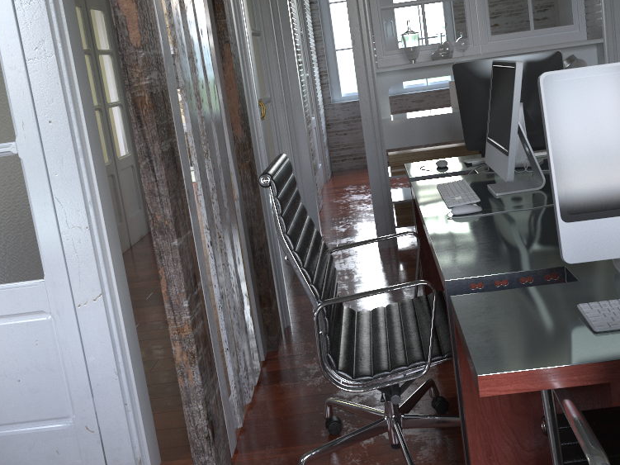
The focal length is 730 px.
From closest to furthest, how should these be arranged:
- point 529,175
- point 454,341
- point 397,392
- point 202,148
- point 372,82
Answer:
point 454,341 → point 397,392 → point 202,148 → point 529,175 → point 372,82

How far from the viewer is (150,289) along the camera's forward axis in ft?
15.9

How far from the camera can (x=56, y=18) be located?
7.27ft

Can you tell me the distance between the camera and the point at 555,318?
4.83 ft

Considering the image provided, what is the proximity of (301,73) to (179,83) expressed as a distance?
3.88 meters

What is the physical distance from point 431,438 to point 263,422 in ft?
2.17

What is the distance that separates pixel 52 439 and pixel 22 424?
0.12 meters

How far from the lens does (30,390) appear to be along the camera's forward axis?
99.4 inches

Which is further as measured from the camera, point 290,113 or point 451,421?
point 290,113

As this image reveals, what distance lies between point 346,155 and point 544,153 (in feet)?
17.6

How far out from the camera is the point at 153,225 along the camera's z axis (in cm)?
206

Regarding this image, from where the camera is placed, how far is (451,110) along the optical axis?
491 centimetres

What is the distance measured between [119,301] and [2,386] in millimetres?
498

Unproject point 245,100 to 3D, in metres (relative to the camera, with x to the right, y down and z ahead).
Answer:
(-0.30, -0.62, 3.40)

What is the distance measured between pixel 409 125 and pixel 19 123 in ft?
9.74

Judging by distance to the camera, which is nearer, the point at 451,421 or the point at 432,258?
the point at 451,421

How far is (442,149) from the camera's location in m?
4.83

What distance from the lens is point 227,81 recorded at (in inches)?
127

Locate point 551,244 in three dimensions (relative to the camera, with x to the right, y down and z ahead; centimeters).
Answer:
(66, 3, 197)

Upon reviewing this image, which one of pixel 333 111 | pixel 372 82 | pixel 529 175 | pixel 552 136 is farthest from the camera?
pixel 333 111

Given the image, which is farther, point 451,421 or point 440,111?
point 440,111

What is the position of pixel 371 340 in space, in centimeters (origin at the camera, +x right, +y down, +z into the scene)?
(19, 34, 232)

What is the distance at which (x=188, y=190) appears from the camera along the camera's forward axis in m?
2.41
